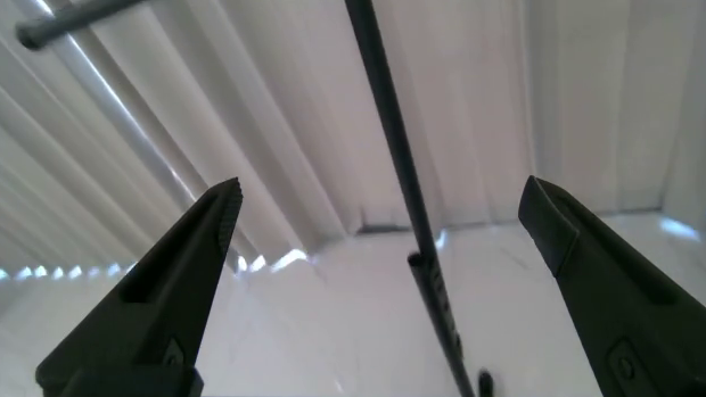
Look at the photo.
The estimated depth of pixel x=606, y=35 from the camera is 92.2 centimetres.
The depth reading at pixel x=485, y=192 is 134.1 centimetres.
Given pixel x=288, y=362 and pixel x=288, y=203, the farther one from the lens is pixel x=288, y=203.
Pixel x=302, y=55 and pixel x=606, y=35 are 80.6 centimetres apart.
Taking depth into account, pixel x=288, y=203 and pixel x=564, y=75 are 102.5 centimetres apart.
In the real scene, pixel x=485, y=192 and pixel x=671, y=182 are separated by 54.4 centimetres, point to point.
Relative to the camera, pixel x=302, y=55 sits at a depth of 109.6 centimetres.
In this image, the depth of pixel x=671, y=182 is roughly 113.4 centimetres.
